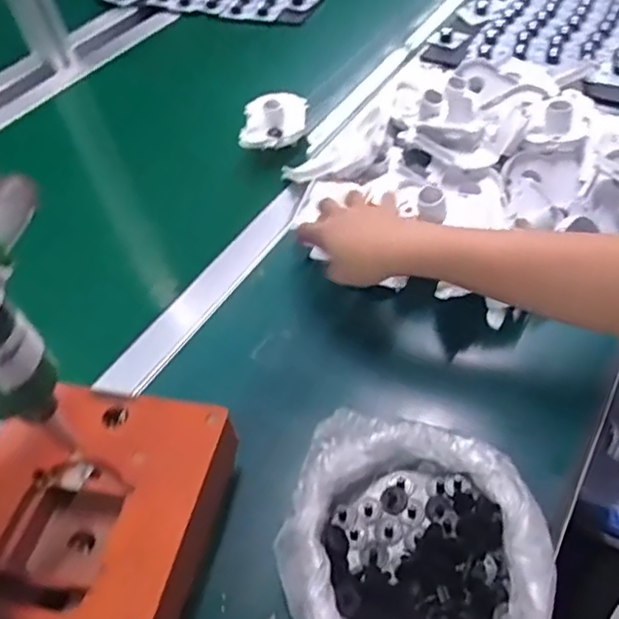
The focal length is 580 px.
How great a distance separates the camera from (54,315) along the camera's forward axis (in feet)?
3.63

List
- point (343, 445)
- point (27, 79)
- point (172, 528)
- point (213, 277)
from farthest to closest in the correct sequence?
point (27, 79) > point (213, 277) > point (343, 445) > point (172, 528)

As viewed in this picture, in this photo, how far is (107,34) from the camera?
966 millimetres

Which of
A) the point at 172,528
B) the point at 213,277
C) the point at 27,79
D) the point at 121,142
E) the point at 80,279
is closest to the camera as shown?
the point at 172,528

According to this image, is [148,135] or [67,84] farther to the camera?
[148,135]

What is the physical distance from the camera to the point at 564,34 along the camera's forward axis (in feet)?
2.53

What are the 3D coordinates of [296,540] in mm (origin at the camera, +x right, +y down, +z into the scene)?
(-8, 155, 387)

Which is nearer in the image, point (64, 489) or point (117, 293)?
point (64, 489)

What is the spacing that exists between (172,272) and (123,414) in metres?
0.76

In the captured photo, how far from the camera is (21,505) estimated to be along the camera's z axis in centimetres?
38.3

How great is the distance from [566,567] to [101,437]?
424mm

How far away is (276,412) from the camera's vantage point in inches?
19.65

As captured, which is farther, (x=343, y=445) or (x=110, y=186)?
(x=110, y=186)

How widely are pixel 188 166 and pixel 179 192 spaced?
0.159 ft

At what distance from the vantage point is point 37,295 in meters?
1.08

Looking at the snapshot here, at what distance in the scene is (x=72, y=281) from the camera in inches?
43.25

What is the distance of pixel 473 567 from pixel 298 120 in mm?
514

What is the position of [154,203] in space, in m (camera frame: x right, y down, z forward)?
(-0.270, -0.184, 1.072)

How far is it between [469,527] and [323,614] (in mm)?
115

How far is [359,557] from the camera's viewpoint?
396 mm

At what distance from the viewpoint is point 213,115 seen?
1024 mm

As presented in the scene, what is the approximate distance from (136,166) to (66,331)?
336 mm

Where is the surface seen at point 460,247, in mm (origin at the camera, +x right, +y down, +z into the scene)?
(114, -46, 433)
